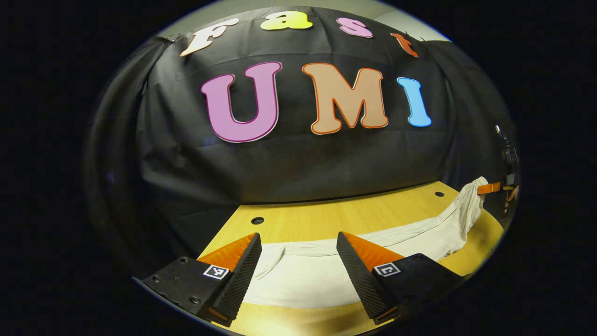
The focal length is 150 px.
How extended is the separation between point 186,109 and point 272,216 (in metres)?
0.653

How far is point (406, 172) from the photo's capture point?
2.028 feet

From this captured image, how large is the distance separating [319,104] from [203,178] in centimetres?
61.2

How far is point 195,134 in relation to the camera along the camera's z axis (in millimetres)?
504

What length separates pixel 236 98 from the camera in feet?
1.551

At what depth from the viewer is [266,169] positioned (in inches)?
23.91

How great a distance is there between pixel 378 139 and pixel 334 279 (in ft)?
1.951

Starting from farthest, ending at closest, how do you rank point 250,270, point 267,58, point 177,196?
1. point 177,196
2. point 267,58
3. point 250,270

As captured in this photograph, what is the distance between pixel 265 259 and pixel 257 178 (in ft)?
1.237

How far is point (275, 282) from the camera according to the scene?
0.277 meters

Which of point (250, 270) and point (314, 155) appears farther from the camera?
point (314, 155)

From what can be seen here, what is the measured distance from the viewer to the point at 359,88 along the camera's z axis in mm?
476

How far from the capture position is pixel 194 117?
1.544ft

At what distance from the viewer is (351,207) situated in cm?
61.5

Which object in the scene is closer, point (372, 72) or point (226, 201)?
point (372, 72)

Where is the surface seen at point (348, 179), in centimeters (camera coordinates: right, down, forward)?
(22.5, 4.4, 62.8)

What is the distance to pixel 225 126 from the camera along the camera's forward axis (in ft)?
1.671

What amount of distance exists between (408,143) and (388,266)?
71.4cm

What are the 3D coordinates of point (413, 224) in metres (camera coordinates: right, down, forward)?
(0.430, 0.227, 0.393)

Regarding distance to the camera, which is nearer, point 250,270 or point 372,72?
point 250,270

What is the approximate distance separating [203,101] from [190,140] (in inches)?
7.65

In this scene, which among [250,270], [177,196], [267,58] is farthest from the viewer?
[177,196]

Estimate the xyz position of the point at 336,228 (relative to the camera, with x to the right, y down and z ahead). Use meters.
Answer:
(0.143, 0.240, 0.490)
